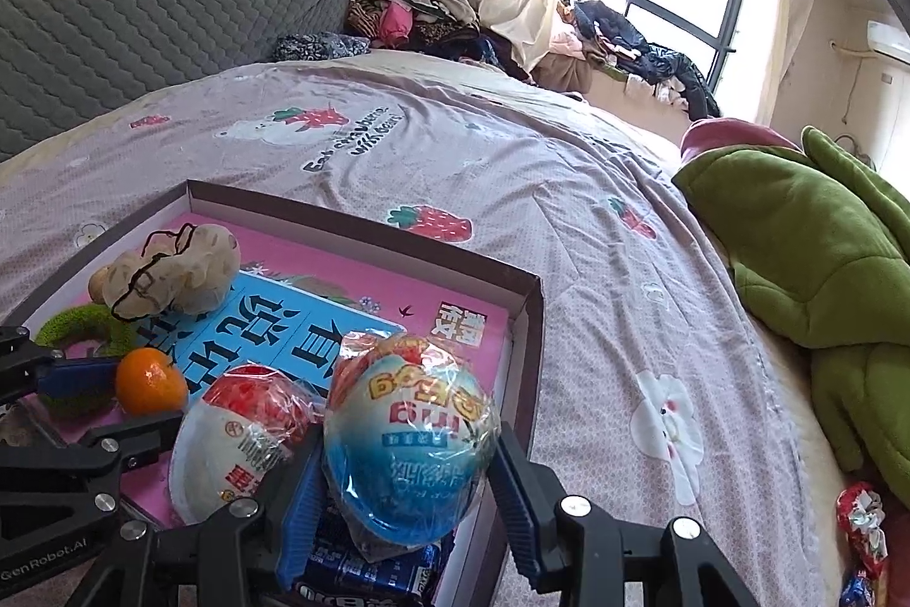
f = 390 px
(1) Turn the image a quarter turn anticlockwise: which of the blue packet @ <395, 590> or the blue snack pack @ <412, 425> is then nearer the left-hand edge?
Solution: The blue snack pack.
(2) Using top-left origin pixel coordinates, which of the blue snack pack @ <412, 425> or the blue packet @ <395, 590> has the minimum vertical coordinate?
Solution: The blue snack pack.
